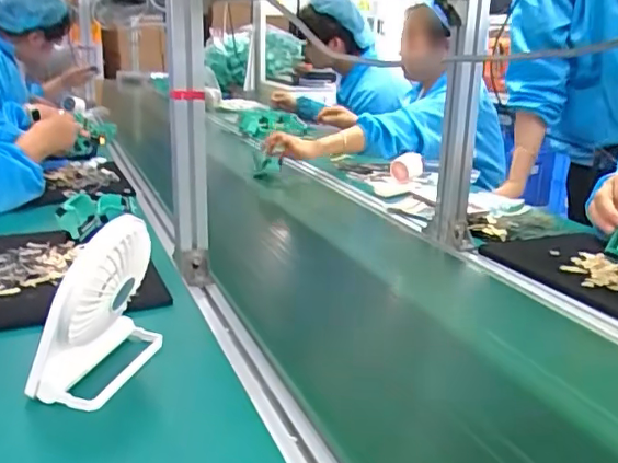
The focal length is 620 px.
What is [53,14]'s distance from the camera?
6.654ft

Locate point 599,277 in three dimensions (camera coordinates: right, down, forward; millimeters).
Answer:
(419, 66, 891)

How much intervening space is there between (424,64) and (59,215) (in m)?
1.160

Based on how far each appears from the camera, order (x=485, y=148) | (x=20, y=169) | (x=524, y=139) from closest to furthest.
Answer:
(x=20, y=169)
(x=524, y=139)
(x=485, y=148)

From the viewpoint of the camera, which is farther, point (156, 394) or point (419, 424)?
point (419, 424)

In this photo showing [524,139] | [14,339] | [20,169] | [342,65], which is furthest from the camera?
[342,65]

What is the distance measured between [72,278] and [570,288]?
65.4cm

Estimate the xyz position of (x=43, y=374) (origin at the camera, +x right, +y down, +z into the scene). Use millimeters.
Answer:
(-242, 131, 561)

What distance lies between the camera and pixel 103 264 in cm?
55.5

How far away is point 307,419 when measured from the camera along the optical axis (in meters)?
0.556

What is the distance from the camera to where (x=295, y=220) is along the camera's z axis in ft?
4.173

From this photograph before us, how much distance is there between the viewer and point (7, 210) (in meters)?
1.208

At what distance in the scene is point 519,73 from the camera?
4.553ft

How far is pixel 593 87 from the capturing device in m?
1.409

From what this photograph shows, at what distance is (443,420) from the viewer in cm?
102.9

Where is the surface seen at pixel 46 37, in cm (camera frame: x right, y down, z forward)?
(-85.1, -62.9, 199.8)

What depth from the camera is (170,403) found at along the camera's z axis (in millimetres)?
593

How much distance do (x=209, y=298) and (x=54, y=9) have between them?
64.61 inches

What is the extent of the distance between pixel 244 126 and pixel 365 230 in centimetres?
112.4

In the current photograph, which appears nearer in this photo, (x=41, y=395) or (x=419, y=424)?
(x=41, y=395)

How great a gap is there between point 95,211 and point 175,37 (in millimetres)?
347

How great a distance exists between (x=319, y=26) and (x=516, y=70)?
4.668 ft

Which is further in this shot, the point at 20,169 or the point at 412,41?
the point at 412,41
